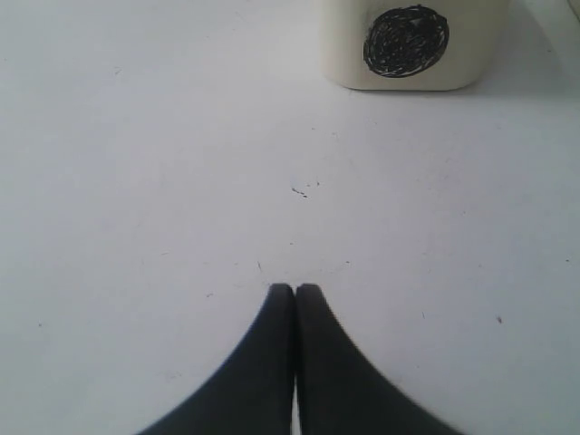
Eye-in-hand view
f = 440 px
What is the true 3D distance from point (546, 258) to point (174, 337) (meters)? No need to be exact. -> 0.23
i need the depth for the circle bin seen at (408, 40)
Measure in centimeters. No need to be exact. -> 36
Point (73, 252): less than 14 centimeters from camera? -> No.
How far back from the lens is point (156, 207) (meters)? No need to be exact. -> 0.31
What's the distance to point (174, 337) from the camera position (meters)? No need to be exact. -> 0.24
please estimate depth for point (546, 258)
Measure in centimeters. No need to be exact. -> 28
